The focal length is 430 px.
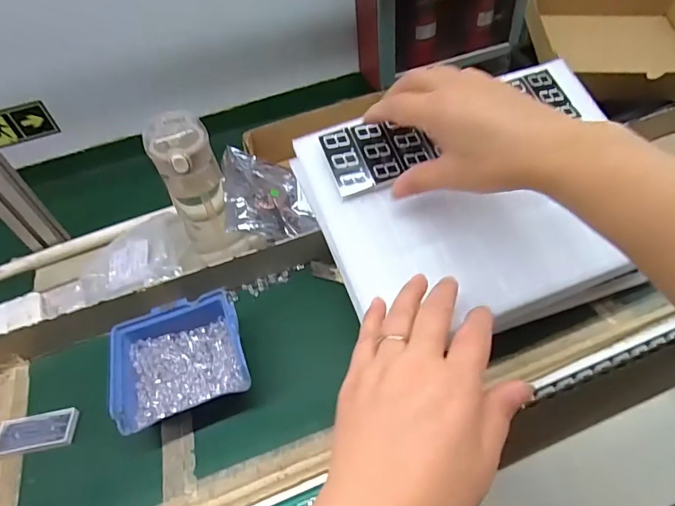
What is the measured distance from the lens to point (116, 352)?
1.163 ft

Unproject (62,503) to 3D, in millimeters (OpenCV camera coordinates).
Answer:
(-208, 190, 331)

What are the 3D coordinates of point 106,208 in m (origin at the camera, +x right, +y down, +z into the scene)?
(-1.110, -0.215, 2.103)

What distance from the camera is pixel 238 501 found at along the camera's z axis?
312 mm

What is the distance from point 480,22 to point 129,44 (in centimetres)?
163.8

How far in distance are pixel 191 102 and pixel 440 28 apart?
1.25 m

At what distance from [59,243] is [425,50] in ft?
6.31

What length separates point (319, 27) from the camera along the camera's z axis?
2040 millimetres

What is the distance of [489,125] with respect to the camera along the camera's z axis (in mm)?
260

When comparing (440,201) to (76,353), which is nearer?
(440,201)

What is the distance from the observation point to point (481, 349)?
239mm

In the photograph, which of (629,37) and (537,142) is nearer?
(537,142)

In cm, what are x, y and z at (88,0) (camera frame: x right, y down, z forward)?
(-98.1, -99.8, 172.3)

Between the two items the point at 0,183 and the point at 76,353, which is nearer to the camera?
the point at 76,353

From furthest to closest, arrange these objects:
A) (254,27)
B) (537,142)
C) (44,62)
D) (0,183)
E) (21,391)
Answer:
(254,27) → (44,62) → (0,183) → (21,391) → (537,142)

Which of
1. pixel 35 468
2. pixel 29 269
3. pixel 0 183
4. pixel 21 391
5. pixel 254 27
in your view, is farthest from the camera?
pixel 254 27

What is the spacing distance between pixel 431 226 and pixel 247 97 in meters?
2.08

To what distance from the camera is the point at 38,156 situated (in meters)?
1.81

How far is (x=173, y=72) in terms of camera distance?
202.1cm

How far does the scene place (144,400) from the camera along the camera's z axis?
1.151 ft

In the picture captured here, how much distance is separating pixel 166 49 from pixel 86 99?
0.42 meters

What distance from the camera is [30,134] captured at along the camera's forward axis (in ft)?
5.77

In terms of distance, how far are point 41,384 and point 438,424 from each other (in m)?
0.38
